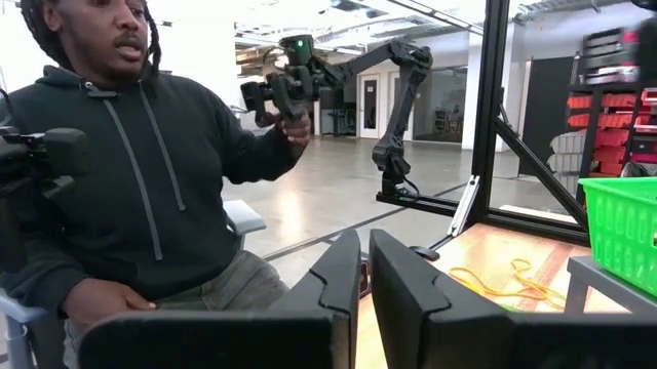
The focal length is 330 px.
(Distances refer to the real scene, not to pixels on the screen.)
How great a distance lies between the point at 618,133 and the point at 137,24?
2.529 meters

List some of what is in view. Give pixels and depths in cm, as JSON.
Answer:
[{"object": "dark hoodie", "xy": [134, 195], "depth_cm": 52.3}]

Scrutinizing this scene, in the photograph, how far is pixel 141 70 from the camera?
1.788 feet

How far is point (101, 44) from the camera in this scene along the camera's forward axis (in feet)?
1.648

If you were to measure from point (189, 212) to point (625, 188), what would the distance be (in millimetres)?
585

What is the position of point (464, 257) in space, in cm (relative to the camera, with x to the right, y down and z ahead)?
(23.9, 12.8, 59.1)

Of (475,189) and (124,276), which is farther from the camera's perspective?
(475,189)

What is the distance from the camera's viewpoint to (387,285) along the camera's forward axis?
79mm

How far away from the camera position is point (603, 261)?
8.52 inches

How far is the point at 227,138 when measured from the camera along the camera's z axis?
0.675 meters

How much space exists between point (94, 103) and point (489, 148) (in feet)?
2.417

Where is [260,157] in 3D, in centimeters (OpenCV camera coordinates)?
(-14.3, -5.9, 66.3)

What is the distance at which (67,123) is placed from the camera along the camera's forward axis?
1.579 ft

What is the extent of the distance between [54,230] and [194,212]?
19.9 centimetres

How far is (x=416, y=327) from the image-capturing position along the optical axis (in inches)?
2.40

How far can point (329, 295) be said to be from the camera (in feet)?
0.206

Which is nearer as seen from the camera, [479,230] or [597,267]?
[597,267]
